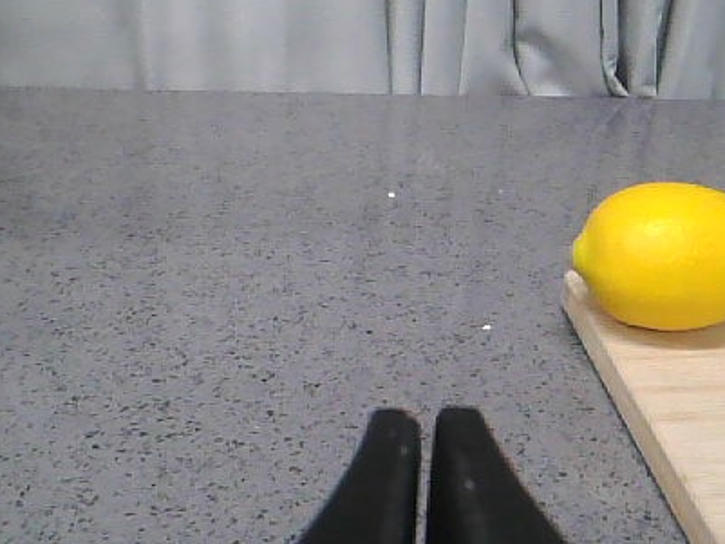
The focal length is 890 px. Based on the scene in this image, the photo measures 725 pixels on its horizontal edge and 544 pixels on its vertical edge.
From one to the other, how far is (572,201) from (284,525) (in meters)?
0.323

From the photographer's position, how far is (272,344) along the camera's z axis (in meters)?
0.406

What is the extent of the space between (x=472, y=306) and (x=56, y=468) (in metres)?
0.200

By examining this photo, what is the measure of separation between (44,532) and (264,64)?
485mm

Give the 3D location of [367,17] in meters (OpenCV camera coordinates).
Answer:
(0.004, -0.204, 0.706)

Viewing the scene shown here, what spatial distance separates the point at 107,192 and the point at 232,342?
0.185 meters

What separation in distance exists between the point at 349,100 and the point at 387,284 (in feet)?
0.971

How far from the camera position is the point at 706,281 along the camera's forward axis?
35.4 centimetres

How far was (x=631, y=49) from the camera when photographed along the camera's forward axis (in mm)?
726

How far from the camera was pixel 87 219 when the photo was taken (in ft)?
1.682

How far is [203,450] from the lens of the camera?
34.4 cm

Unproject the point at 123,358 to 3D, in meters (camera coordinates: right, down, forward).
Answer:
(-0.102, 0.037, 0.395)

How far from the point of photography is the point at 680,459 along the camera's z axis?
0.315 metres

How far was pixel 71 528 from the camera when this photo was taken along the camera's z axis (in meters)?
0.310

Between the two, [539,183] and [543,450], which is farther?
[539,183]

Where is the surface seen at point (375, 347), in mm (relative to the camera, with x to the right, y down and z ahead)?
(6, 34, 405)

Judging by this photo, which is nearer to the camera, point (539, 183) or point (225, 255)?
point (225, 255)

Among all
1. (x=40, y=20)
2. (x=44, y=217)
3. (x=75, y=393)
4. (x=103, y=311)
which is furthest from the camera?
(x=40, y=20)

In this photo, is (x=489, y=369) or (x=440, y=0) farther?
(x=440, y=0)

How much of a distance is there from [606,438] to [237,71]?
0.482m

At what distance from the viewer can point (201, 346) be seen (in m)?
0.404

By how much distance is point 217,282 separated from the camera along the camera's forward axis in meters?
0.454

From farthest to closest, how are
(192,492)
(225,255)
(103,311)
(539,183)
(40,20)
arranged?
1. (40,20)
2. (539,183)
3. (225,255)
4. (103,311)
5. (192,492)
